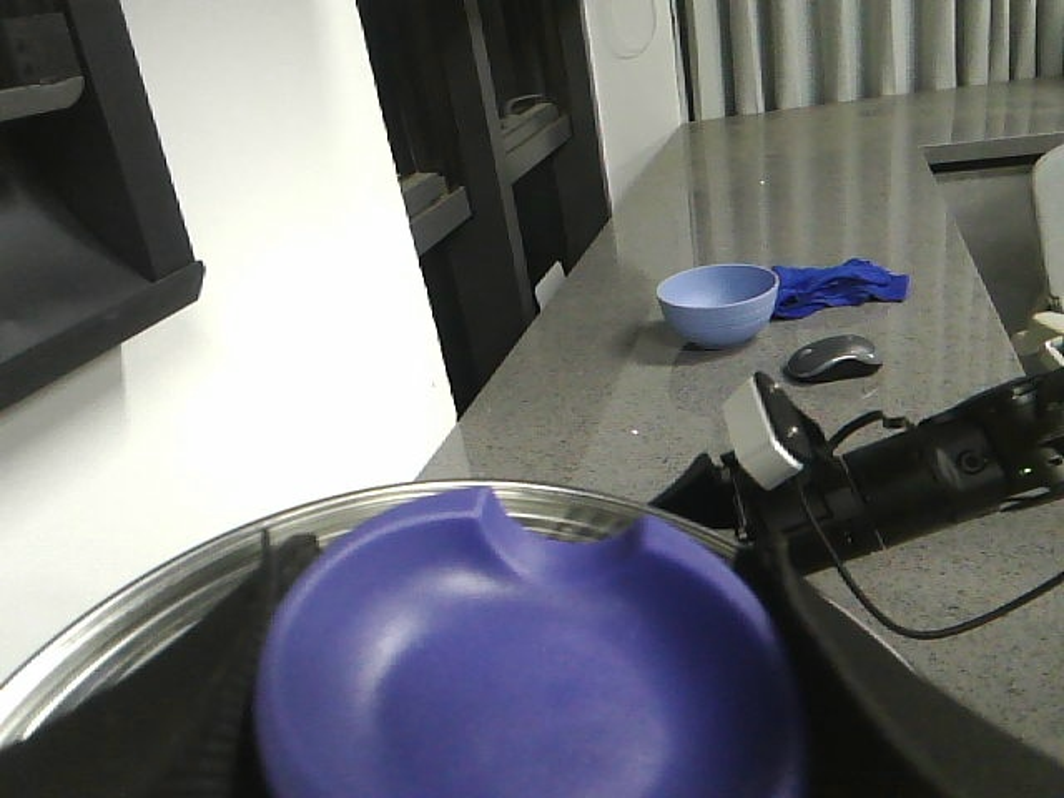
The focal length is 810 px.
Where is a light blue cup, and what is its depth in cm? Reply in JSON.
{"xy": [729, 308], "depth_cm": 92.3}
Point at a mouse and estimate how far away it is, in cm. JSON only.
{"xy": [833, 358], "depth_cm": 86.2}
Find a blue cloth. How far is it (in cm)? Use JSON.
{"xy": [858, 281], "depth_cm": 104.1}
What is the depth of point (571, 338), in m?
1.097
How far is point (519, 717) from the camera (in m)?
0.082
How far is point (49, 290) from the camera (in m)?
0.398
